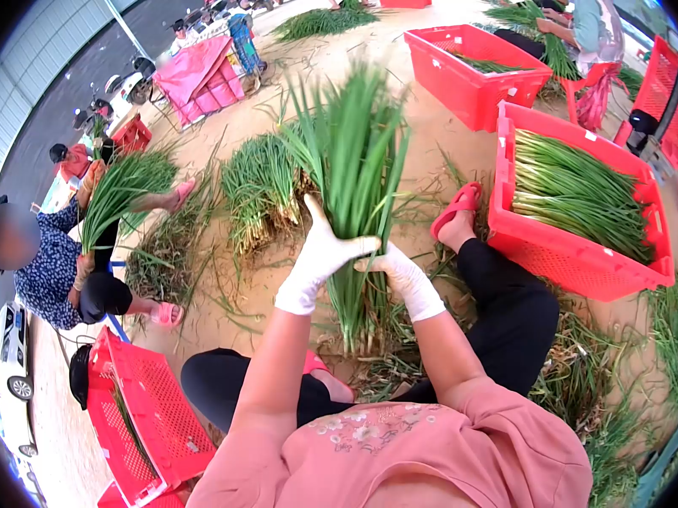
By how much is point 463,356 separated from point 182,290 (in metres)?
1.05

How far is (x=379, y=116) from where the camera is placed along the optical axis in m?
0.33

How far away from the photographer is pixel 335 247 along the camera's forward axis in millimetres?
349

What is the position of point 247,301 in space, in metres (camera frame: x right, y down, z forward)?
(-0.323, 0.165, 0.867)

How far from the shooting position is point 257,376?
0.30 metres

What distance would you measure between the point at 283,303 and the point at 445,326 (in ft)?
0.80

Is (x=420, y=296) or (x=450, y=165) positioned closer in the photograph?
(x=420, y=296)

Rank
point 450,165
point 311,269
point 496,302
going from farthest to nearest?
point 450,165 > point 496,302 > point 311,269

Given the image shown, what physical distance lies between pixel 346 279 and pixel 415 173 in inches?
25.90

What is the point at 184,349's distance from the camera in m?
0.85

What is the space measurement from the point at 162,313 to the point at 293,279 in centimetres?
89.4

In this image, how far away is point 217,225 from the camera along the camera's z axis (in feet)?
3.41

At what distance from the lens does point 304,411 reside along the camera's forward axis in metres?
0.50

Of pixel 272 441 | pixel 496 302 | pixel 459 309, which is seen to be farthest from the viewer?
pixel 459 309

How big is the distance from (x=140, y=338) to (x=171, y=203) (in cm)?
70.2

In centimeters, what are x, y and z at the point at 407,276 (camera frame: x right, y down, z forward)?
(10.9, 3.6, 40.3)

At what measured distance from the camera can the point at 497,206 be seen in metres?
0.45

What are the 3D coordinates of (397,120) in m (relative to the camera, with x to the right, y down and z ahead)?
(0.085, -0.195, 0.340)

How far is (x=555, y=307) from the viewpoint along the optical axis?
365mm

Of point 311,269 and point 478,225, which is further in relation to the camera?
point 478,225

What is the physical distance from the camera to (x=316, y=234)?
364mm

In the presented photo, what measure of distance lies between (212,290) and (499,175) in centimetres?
99.7

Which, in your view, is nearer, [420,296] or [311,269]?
[311,269]
